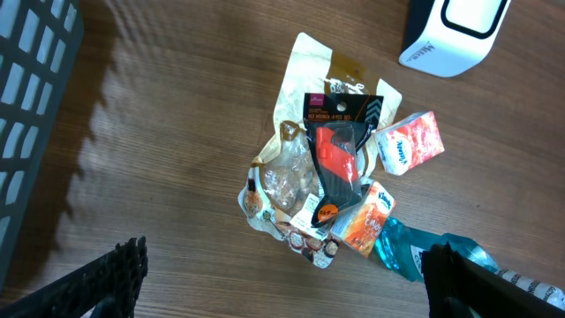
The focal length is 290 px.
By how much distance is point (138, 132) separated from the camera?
29.0 centimetres

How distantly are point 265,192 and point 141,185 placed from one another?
0.411ft

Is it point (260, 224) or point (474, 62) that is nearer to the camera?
point (260, 224)

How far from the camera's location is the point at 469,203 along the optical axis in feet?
1.254

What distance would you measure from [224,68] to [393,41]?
0.216 meters

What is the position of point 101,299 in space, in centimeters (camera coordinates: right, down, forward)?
(-4.9, 3.7, 7.6)

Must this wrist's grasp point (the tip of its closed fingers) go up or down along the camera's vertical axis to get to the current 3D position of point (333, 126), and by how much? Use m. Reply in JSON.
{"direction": "up", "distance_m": 0.067}

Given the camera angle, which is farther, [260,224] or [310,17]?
[310,17]

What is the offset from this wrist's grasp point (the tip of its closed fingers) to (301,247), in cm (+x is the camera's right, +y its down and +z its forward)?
(2.1, 6.1, 21.2)

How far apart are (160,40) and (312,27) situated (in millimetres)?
172

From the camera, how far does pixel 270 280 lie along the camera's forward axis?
0.316 meters

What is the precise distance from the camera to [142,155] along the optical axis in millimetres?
290

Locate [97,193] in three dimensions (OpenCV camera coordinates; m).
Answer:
(-0.182, 0.033, 0.279)

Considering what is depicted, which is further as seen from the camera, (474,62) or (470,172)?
(470,172)

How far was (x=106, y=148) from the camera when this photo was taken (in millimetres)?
282

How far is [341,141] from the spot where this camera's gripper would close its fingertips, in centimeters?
20.3

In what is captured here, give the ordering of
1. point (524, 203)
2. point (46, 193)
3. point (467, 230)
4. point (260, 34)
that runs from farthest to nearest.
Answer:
point (524, 203)
point (467, 230)
point (260, 34)
point (46, 193)

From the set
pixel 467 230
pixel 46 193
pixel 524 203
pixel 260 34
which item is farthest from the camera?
pixel 524 203

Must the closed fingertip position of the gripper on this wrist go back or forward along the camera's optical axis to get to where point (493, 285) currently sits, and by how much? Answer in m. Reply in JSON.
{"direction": "back", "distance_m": 0.030}

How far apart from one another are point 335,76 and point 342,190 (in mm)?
124

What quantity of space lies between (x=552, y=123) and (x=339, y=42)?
35.3cm

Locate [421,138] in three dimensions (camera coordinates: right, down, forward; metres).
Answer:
(0.162, -0.025, 0.333)

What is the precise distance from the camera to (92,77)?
0.281 m

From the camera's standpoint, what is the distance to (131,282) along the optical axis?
8.9cm

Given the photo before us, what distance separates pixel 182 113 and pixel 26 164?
0.135 meters

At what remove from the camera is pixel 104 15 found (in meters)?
0.286

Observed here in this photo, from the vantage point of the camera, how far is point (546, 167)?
1.369 feet
